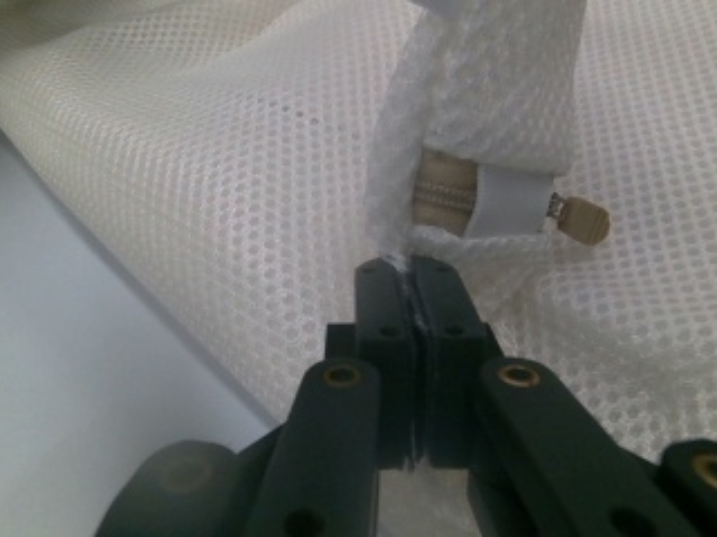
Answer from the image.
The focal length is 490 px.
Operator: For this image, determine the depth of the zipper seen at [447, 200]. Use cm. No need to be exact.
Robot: 11 cm
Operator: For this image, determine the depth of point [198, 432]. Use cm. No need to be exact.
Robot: 13 cm
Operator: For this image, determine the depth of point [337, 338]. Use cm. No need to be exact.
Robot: 9 cm
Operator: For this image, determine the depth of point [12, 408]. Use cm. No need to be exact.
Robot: 15 cm
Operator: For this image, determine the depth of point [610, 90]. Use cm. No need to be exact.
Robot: 17 cm
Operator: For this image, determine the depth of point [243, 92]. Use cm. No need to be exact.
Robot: 19 cm
